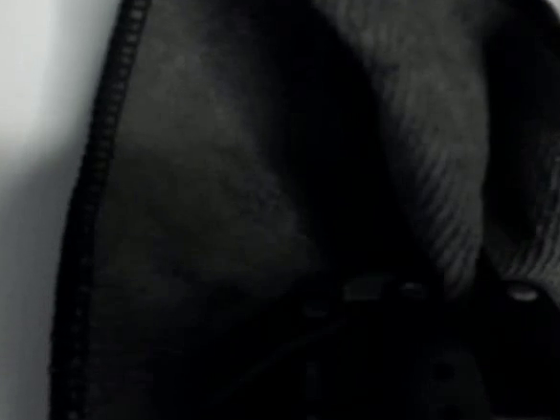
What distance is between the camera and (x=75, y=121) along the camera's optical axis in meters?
0.16

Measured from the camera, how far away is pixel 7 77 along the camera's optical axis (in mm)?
155

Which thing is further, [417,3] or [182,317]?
[182,317]

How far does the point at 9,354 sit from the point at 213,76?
0.07 meters

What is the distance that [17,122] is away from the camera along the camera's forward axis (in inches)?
6.11

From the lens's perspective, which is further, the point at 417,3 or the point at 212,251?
the point at 212,251

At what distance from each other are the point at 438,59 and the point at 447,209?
0.087ft

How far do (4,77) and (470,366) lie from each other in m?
0.12

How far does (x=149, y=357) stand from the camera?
0.14 meters

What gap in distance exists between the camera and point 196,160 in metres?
0.14

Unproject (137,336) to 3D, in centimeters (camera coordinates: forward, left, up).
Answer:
(14.2, 2.8, -2.5)

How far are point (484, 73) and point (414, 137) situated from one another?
2.2 centimetres

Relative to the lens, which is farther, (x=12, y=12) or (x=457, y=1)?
(x=12, y=12)

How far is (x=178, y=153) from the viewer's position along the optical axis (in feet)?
0.45

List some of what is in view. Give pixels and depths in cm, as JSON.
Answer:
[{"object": "towel", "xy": [195, 154], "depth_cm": 13.8}]

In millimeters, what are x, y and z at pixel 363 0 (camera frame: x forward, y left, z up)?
(116, -14, 35)

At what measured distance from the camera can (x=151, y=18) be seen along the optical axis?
127 mm

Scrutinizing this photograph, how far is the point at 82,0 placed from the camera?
162 millimetres
